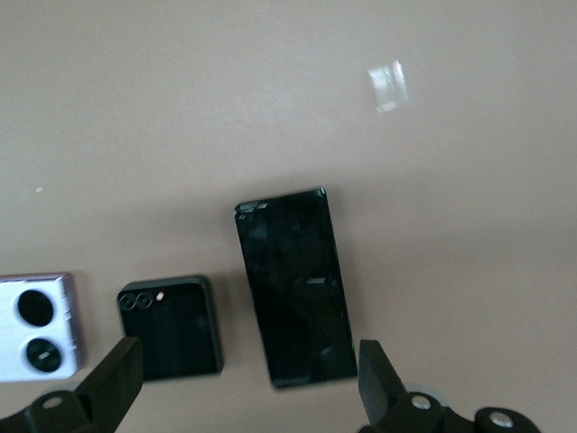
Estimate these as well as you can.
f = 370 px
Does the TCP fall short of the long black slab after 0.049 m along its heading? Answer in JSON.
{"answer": true}

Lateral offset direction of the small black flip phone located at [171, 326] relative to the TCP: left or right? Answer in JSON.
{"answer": "left"}

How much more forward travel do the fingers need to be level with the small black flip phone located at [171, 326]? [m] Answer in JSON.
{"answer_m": 0.123}

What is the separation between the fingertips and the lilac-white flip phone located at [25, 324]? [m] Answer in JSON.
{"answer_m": 0.229}

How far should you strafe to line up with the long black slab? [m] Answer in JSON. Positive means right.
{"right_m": 0.026}

